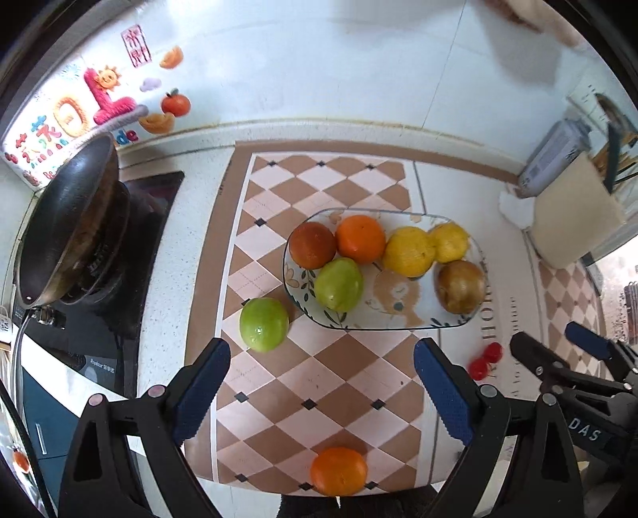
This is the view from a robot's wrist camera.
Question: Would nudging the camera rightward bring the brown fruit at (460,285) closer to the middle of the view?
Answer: Yes

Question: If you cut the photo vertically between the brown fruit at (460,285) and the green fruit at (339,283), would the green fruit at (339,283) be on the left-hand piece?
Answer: Yes

